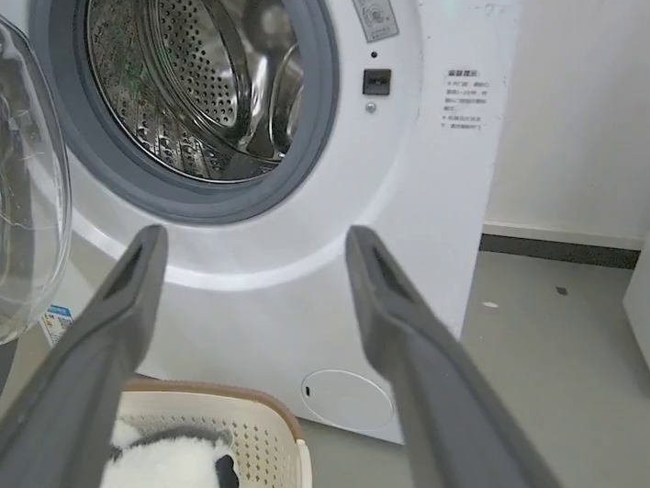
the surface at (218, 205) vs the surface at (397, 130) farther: The surface at (218, 205).
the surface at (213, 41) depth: 75 cm.
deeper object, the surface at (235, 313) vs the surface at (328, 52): The surface at (235, 313).
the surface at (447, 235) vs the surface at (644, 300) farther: The surface at (644, 300).
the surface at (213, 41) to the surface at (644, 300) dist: 80 cm.
